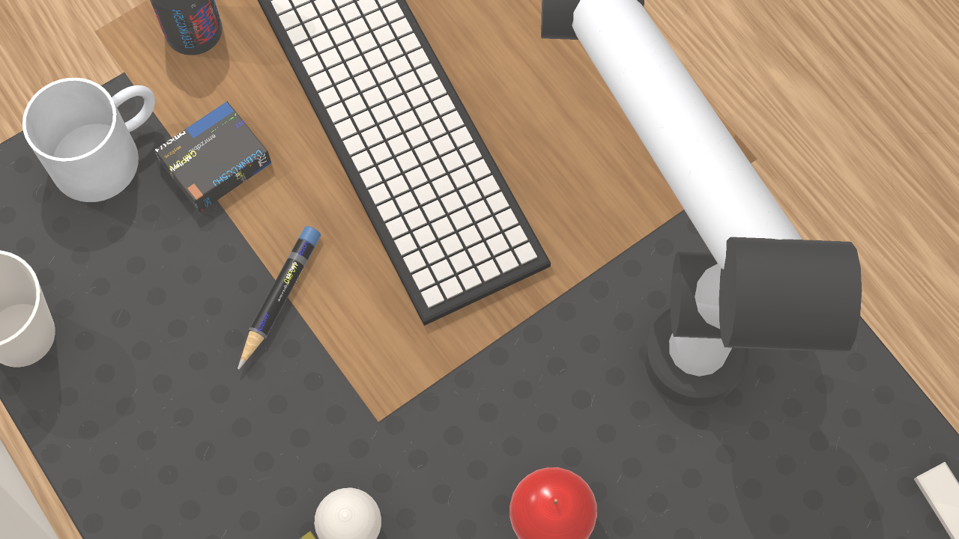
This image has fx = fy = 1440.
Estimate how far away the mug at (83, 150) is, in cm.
136.8
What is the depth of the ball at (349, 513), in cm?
119.6
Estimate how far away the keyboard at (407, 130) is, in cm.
138.7
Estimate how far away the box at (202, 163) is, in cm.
136.1
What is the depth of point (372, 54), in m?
1.404
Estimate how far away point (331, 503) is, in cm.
121.2
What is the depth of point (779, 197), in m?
2.057
